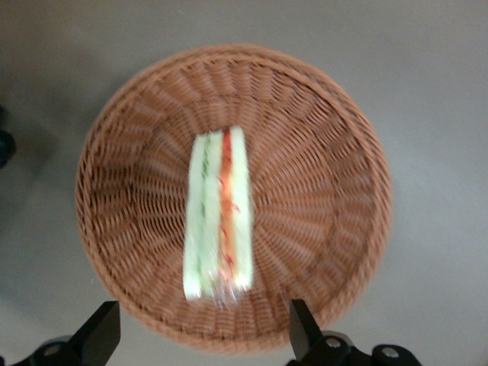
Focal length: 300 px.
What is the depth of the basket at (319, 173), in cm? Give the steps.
True span ≈ 29.1 cm
Edges: (94, 267), (371, 129)
Span in the image = sqrt((371 - 94)^2 + (267 - 129)^2) = 309 px
Distance from the camera = focal length * true span / span in the image = 300 * 29.1 / 309 = 28.3 cm
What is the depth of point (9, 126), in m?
0.325
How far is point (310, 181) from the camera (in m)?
0.306
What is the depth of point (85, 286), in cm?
35.4
